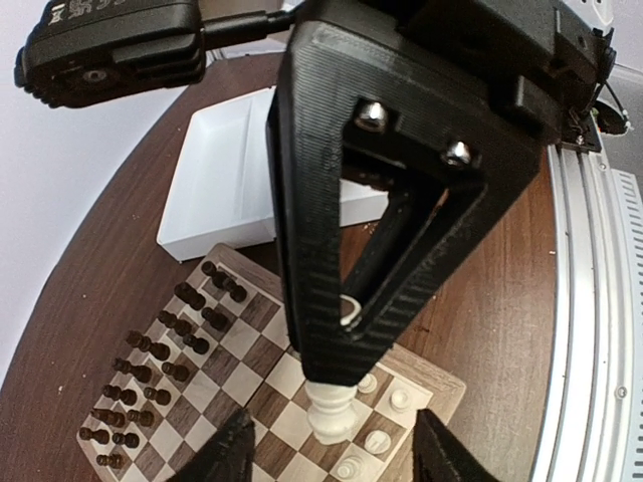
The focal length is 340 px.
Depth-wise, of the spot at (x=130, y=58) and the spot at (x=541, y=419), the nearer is the spot at (x=130, y=58).
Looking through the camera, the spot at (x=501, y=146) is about 3 in away.
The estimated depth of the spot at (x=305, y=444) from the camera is 9 in.
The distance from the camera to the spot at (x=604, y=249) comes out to 11 in.
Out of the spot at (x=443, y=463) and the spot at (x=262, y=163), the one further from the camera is the spot at (x=262, y=163).
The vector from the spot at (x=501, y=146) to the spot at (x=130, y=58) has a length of 4 in.
